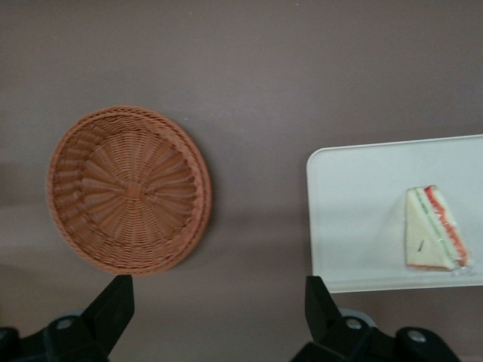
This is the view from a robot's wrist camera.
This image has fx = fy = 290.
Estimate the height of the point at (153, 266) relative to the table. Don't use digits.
Fifty-two millimetres

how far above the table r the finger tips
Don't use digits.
Three hundred seventy-three millimetres

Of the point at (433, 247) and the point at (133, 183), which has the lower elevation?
The point at (133, 183)

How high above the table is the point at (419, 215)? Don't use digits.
Twenty-seven millimetres

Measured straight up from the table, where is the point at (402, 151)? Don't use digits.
Zero millimetres

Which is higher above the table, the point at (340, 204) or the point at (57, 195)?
The point at (57, 195)

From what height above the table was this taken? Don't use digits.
Five hundred twenty-eight millimetres

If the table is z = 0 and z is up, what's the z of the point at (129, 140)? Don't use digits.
Sixteen millimetres

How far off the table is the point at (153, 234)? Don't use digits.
Fifteen millimetres

